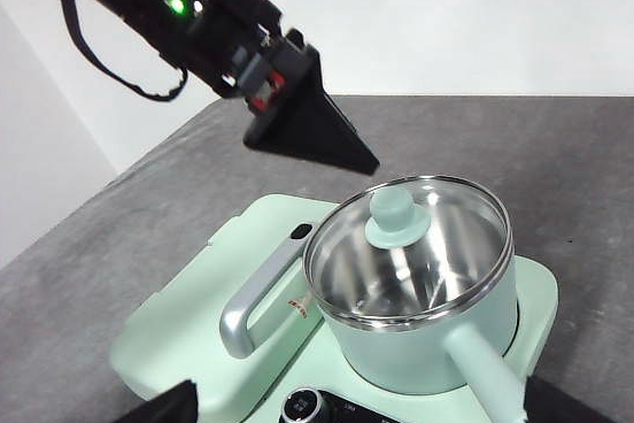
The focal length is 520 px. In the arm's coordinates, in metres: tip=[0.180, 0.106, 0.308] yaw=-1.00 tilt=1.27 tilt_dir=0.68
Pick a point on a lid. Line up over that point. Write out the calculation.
Lid: pixel (411, 261)
Where the gripper would land: below the picture
Offset right in the picture ≈ -0.005 m
Offset up in the picture ≈ 0.207 m
Picture right, in the arm's axes = (cos(yaw), sin(yaw)) = (cos(-1.00), sin(-1.00)) = (0.540, -0.841)
Picture up, in the arm's axes = (-sin(yaw), cos(yaw)) = (0.841, 0.540)
Move = offset right * picture right + offset up * picture up = -0.005 * (0.540, -0.841) + 0.207 * (0.841, 0.540) = (0.171, 0.116) m
New position = tip + move = (0.180, 0.106) + (0.171, 0.116) = (0.351, 0.222) m
Length of the move = sqrt(0.171^2 + 0.116^2) = 0.207 m
Lined up before the move (within 0.02 m)? 0.207 >= 0.02, so no
